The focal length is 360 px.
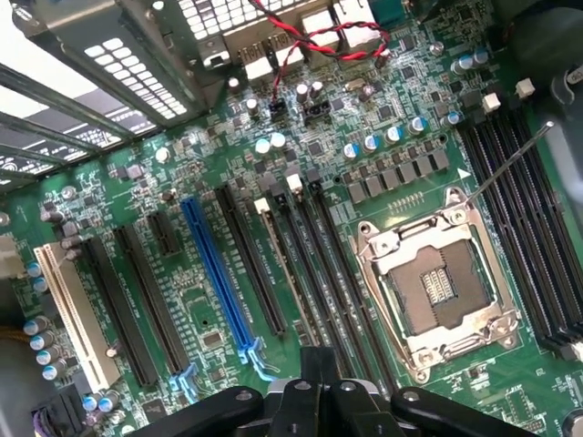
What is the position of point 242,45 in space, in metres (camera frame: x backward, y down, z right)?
(-0.186, -0.093, -0.025)

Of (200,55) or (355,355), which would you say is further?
(355,355)

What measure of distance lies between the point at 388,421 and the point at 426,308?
0.470 ft

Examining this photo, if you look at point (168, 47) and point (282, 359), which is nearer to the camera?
point (168, 47)

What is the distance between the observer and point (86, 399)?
0.665 feet

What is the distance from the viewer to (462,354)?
0.698 ft

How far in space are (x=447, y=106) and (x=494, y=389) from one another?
6.76 inches

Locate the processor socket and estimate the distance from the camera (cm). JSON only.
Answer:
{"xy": [437, 295], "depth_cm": 21.1}

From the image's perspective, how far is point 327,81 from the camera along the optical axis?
208 mm

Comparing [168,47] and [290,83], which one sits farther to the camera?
[290,83]

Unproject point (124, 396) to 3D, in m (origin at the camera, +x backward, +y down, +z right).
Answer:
(-0.210, 0.103, -0.098)

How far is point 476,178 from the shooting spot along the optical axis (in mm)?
210

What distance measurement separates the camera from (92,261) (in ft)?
0.649

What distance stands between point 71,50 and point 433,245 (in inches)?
7.48

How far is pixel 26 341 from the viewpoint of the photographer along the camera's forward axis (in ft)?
0.667

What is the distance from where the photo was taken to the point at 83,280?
0.207 m

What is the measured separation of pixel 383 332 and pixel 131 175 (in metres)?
0.173

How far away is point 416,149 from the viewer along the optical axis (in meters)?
0.209
